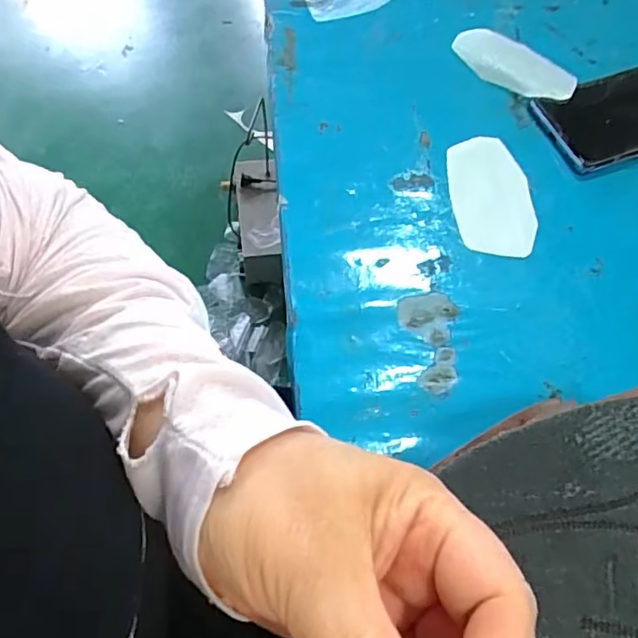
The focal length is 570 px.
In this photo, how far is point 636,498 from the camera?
222 mm

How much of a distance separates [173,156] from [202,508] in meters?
1.370

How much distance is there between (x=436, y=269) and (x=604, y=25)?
1.025 ft

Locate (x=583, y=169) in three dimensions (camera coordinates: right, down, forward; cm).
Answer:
(18.9, -10.7, 40.6)

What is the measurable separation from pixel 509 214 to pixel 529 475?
0.203 metres

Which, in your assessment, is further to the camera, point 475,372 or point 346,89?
point 346,89

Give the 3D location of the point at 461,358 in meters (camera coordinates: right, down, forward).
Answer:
(0.083, 0.023, 0.331)

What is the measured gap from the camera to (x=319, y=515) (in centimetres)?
15.0

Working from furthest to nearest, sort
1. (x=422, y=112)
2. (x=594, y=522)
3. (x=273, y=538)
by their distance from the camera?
(x=422, y=112) → (x=594, y=522) → (x=273, y=538)

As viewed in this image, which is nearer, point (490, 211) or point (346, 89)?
point (490, 211)

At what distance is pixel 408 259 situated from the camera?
1.176 ft

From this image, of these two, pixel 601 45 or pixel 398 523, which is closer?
pixel 398 523

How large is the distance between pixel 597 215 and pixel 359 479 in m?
0.309

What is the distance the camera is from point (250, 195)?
118.4 centimetres

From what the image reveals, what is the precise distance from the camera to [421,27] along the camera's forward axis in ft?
1.508

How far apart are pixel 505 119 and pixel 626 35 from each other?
170 mm

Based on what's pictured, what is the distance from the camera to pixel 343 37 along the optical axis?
44.9 centimetres

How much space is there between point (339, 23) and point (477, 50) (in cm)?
11.2

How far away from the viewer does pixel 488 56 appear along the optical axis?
0.444m

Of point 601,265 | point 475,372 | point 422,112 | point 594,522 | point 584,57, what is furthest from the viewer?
point 584,57

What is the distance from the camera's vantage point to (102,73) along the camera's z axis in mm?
1514

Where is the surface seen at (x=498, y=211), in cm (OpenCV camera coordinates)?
(11.9, -7.1, 37.5)

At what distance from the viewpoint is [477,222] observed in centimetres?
37.0
